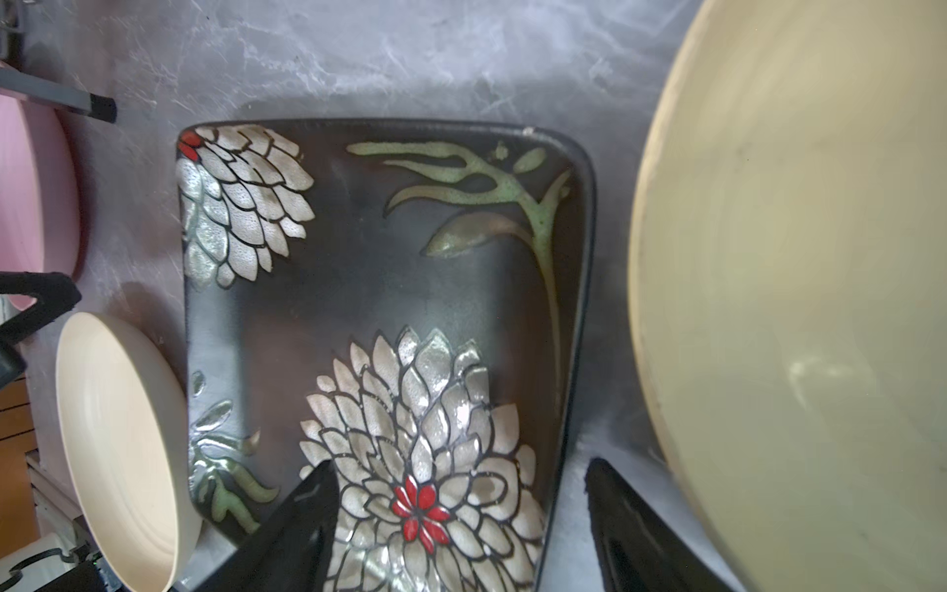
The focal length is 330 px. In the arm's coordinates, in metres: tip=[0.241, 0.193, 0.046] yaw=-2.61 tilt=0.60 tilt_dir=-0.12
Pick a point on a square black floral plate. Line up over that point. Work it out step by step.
Square black floral plate: at (383, 286)
Where the gripper would land: (489, 436)
Offset right in the image: about -0.045 m
Offset up in the image: about 0.046 m
Image right, in the arm's axes = (cos(yaw), sin(yaw)) = (cos(-2.61), sin(-2.61)) = (-0.862, -0.507)
Image up, in the arm's axes = (-sin(yaw), cos(yaw)) = (0.507, -0.862)
Move = offset right * image right + offset up * image up = -0.045 * (-0.862, -0.507) + 0.046 * (0.507, -0.862) = (0.062, -0.017) m
Target = tip + move = (0.241, 0.193) + (0.062, -0.017) = (0.303, 0.176) m
Length of the move = sqrt(0.062^2 + (-0.017)^2) = 0.064 m
Lined up before the move (within 0.02 m)? 0.064 >= 0.02, so no
